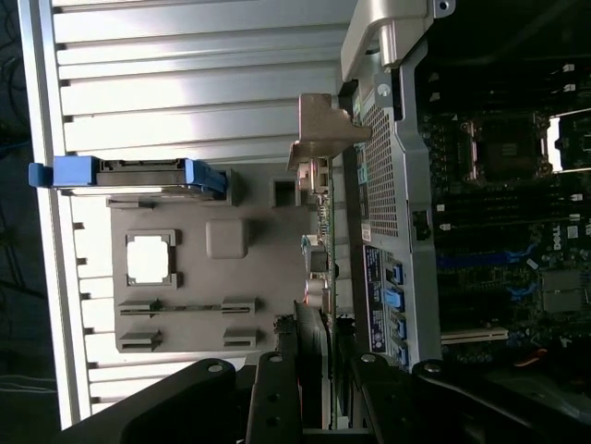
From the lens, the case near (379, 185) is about 31.2 centimetres away.
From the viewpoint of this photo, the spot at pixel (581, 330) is 40.0 centimetres away.
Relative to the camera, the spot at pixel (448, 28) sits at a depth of 30.6 centimetres.
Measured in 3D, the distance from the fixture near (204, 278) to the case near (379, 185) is 21.7 centimetres.
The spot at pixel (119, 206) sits 36.6 centimetres from the camera.
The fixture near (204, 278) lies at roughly 40.5 centimetres from the camera.
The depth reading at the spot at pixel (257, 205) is 40.4 centimetres.
